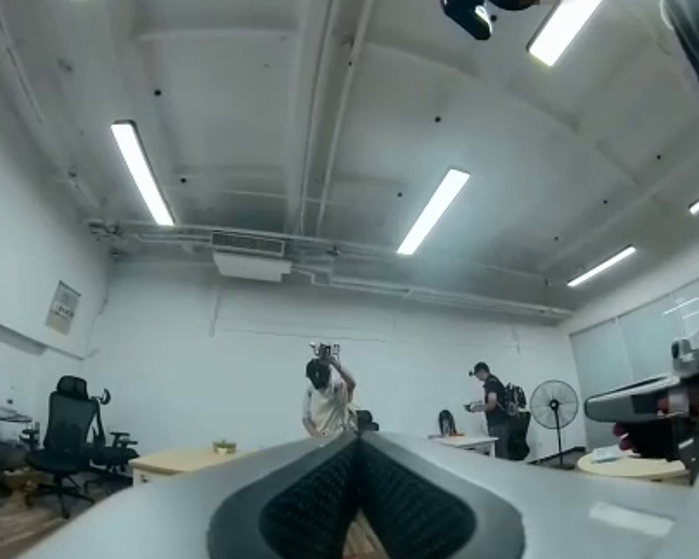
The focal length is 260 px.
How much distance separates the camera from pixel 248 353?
332.7 centimetres

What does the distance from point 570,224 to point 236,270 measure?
5258 millimetres

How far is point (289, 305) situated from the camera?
3770mm

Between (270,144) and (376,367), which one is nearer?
(270,144)

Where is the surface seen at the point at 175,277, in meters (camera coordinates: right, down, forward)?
(-2.612, -0.072, 3.550)

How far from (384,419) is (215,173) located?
3846 millimetres

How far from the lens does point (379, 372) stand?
3583 millimetres

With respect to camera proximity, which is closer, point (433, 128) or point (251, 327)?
point (433, 128)

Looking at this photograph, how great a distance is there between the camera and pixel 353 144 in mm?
2675

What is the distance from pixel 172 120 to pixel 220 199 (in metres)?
1.198

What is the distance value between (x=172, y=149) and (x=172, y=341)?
2428 millimetres

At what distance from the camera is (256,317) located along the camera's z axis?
11.759 feet

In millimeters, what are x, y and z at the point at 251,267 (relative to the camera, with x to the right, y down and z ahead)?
(-1311, -176, 3412)

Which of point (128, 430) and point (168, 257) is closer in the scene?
point (128, 430)

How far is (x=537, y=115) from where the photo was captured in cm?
215.2

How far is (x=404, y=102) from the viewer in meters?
2.245

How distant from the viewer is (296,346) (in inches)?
138.47

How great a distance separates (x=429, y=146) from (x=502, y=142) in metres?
0.833

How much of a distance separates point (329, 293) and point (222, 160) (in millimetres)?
2321

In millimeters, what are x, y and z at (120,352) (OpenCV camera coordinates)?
(-3203, 925, 2881)

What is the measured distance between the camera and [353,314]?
12.853 ft
